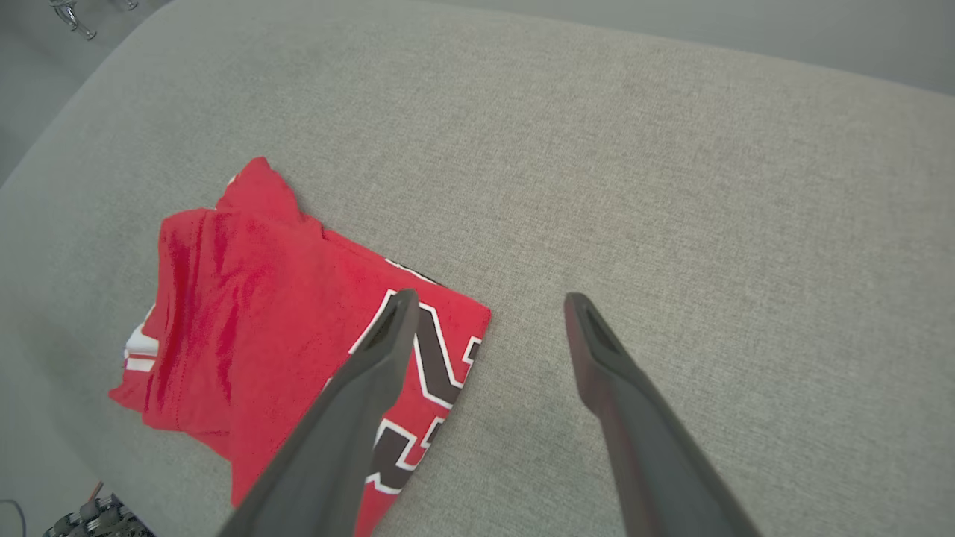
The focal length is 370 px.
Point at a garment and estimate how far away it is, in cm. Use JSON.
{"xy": [273, 293], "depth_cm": 21.7}
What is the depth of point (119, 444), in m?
0.262
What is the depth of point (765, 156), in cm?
22.8
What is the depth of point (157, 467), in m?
0.248
